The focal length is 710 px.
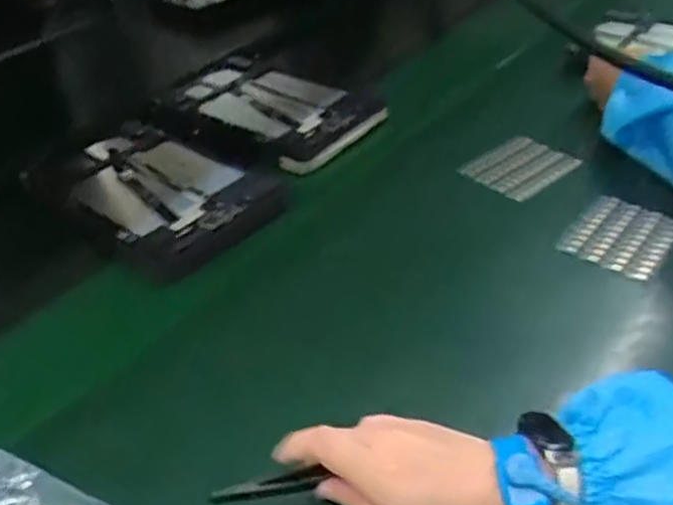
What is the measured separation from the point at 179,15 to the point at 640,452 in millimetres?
934

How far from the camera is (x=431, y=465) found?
1.236 feet

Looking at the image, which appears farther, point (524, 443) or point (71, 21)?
point (71, 21)

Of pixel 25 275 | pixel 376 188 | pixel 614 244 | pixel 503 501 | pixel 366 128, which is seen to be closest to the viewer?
pixel 503 501

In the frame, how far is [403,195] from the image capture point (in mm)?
778

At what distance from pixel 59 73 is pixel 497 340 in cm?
77.0

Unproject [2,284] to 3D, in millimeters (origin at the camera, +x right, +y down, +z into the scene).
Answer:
(-632, 60, 1345)

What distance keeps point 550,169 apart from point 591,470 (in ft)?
1.214

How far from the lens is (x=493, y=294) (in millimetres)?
918

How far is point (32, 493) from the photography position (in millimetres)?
435

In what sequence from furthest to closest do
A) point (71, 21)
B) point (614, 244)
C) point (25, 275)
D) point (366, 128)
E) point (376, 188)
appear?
point (25, 275)
point (71, 21)
point (376, 188)
point (366, 128)
point (614, 244)

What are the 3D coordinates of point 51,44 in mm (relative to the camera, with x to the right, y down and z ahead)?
(-429, -313, 1072)

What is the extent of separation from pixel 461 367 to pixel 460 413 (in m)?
0.098

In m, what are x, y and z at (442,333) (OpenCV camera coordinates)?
(0.146, 0.112, 0.992)

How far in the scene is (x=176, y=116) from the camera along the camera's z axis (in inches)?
33.35

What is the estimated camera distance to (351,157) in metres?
0.723

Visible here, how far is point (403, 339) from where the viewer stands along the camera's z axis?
3.272ft

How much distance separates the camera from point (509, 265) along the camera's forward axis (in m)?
0.867

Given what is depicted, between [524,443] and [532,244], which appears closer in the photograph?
[524,443]

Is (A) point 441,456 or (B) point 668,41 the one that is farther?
(B) point 668,41

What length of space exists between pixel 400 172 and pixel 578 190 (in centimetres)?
17.7

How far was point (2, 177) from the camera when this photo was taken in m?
1.235

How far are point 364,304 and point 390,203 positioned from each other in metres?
0.188
